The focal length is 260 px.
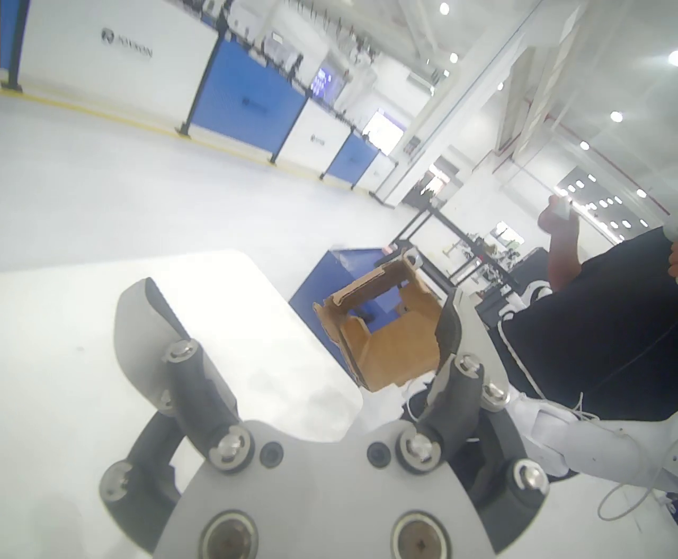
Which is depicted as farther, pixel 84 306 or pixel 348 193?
pixel 348 193

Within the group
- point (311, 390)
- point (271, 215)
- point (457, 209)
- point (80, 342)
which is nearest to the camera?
point (80, 342)

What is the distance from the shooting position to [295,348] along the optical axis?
663mm

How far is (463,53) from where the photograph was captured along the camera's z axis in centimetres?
473.9

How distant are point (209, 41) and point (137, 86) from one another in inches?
32.31

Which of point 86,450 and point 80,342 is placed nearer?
point 86,450

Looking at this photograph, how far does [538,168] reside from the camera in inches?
226.90

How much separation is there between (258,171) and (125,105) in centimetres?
152.4

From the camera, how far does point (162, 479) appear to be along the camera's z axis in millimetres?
68

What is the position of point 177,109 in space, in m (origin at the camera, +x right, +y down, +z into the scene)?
(-1.637, -1.835, 2.618)

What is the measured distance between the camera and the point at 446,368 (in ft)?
0.29

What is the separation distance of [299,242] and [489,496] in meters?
2.67

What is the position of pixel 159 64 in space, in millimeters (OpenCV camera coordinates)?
(-1602, -2017, 2211)

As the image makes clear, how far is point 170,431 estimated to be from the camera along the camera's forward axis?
0.256 feet

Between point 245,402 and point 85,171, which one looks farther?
point 85,171

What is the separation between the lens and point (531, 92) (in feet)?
17.15

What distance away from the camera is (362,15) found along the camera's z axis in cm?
443.2

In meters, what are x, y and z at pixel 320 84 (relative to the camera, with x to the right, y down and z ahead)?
(-0.170, -3.584, 4.543)

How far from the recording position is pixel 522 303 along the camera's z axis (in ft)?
8.45

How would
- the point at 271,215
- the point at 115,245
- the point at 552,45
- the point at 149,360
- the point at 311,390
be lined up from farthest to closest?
1. the point at 552,45
2. the point at 271,215
3. the point at 115,245
4. the point at 311,390
5. the point at 149,360

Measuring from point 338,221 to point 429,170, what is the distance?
4.10 m

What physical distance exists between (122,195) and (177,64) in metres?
1.65

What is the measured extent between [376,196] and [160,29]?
17.054ft
